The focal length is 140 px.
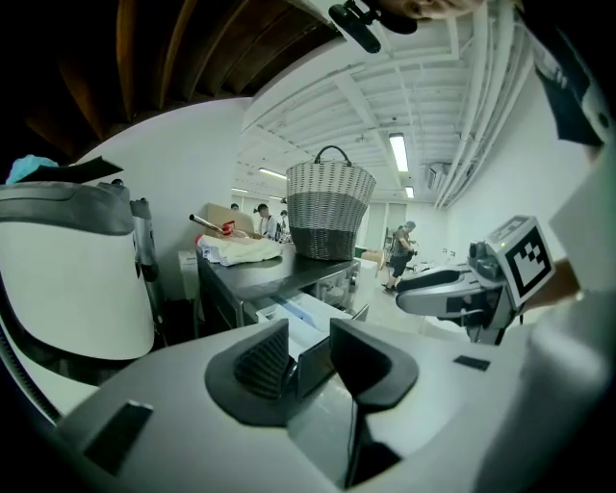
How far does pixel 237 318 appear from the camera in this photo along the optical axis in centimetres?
25.7

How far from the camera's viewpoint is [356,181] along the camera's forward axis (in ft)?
1.81

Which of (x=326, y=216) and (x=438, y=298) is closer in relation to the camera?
(x=438, y=298)

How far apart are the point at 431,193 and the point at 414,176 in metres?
1.15

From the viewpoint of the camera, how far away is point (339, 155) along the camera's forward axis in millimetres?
2832

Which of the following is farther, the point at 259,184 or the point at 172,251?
the point at 259,184

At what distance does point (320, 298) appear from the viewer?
0.41m

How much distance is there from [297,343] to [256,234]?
153.3 centimetres

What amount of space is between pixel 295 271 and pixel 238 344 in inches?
15.15

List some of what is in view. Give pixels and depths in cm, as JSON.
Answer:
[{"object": "drawer", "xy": [303, 314], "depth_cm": 32.3}]

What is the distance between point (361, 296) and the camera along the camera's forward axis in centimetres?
261.6

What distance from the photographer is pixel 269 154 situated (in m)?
3.10

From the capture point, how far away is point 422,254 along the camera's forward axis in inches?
150.69

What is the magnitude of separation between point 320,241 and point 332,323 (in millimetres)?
516

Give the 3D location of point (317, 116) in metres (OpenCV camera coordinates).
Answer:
(0.134, -1.962, 1.751)

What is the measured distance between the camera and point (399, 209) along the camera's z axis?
4043 millimetres

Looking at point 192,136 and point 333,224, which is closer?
point 333,224

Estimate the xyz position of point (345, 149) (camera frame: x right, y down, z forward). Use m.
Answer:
(0.741, -1.964, 2.557)
